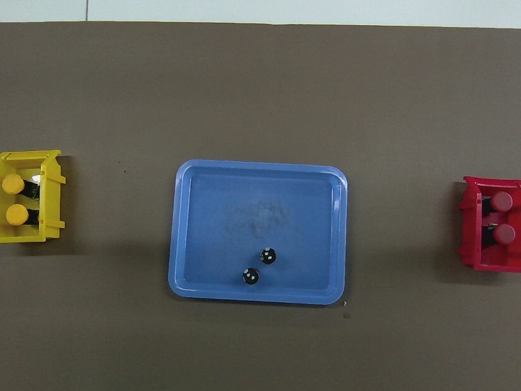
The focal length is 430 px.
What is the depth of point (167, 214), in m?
0.853
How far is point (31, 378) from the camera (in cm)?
81.3
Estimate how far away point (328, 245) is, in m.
0.846
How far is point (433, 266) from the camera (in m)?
0.843
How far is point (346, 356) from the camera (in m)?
0.821
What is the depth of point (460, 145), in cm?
87.4
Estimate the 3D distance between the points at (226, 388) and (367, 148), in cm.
54.4
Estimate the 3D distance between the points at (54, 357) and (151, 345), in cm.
18.3
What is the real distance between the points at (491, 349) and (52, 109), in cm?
98.6
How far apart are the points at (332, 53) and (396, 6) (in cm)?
17.3
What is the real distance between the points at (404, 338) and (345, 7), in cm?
68.4
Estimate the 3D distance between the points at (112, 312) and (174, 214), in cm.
22.6
